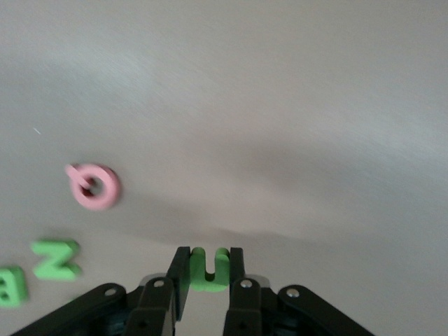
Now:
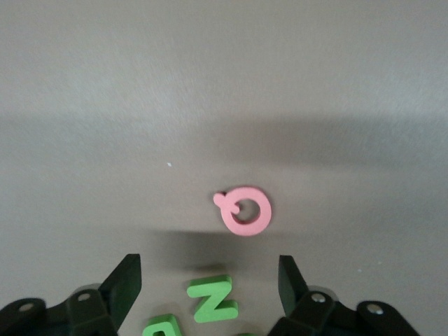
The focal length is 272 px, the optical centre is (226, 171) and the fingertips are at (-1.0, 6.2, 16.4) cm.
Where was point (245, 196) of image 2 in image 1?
[94, 173]
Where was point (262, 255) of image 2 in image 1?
[106, 229]
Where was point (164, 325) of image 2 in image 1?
[7, 275]
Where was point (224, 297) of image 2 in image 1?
[66, 260]
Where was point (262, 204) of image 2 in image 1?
[108, 185]
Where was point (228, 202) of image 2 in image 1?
[78, 175]
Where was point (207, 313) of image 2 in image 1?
[48, 271]
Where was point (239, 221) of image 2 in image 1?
[87, 194]
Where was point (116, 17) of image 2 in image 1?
out of view
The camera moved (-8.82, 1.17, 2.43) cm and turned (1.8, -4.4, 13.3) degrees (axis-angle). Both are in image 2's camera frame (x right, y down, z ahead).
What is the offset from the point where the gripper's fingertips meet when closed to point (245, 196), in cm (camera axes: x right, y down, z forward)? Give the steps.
Match in image 1: (94, 173)
Lens distortion: small
Without the rotation = (94, 173) rotated by (-1.8, 4.4, -13.3) degrees = (123, 208)
Parallax in x = 123 - 245 = -122 px
Pixels from centre = 123 - 226 = -103 px
Depth = (focal length · move right - pixels from centre · move ahead) / parallax = (272 · (-8.82) - (-103) · 2.43) / (-122) = (-2399.04 - (-250.29)) / (-122) = -2148.75 / (-122) = 17.6 cm
Right of the camera = (x - centre x) · depth / focal length = (245 - 226) · 17.6 / 272 = 1.2 cm
Down from the camera = (y - centre y) · depth / focal length = (196 - 171) · 17.6 / 272 = 1.6 cm
Offset = (right, down, depth) - fingertips = (1.2, 1.6, 17.6) - (-1.0, 6.2, 16.4) = (2.2, -4.6, 1.2) cm
Between the fingers? no
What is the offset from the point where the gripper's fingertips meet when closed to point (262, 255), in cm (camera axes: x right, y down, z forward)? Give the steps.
Match in image 1: (106, 229)
Lens distortion: small
Without the rotation = (106, 229) rotated by (-1.8, 4.4, -13.3) degrees = (146, 259)
Parallax in x = 146 - 262 = -116 px
Pixels from centre = 146 - 226 = -80 px
Depth = (focal length · move right - pixels from centre · move ahead) / parallax = (272 · (-8.82) - (-80) · 2.43) / (-116) = (-2399.04 - (-194.4)) / (-116) = -2204.64 / (-116) = 19.0 cm
Right of the camera = (x - centre x) · depth / focal length = (262 - 226) · 19.0 / 272 = 2.5 cm
Down from the camera = (y - centre y) · depth / focal length = (255 - 171) · 19.0 / 272 = 5.9 cm
Offset = (right, down, depth) - fingertips = (2.5, 5.9, 19.0) - (-1.0, 6.2, 16.4) = (3.5, -0.3, 2.6) cm
Between the fingers? no
